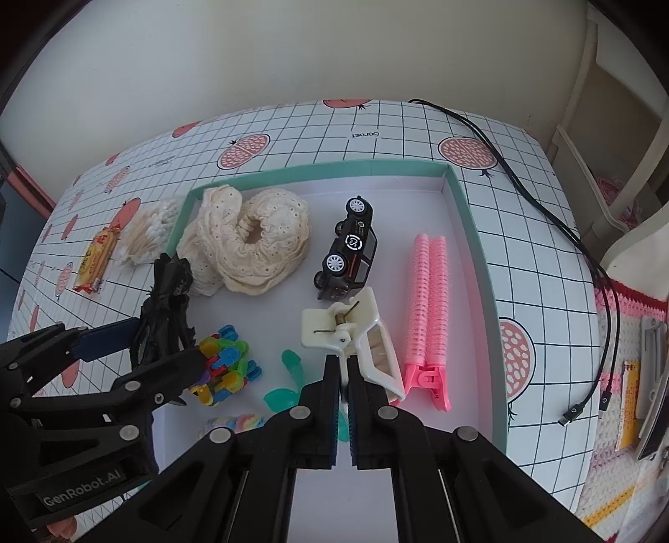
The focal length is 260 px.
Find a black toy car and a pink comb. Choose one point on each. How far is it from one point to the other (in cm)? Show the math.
Black toy car: pixel (347, 265), depth: about 14.2 cm
Pink comb: pixel (428, 302), depth: about 13.7 cm
Difference across the image: about 5.0 cm
Depth difference = 14.2 - 13.7 = 0.5 cm
Total distance = sqrt(difference across the image^2 + depth difference^2) = sqrt(5.0^2 + 0.5^2) = 5.0 cm
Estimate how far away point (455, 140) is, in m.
0.23
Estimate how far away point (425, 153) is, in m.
0.22
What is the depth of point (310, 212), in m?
0.20
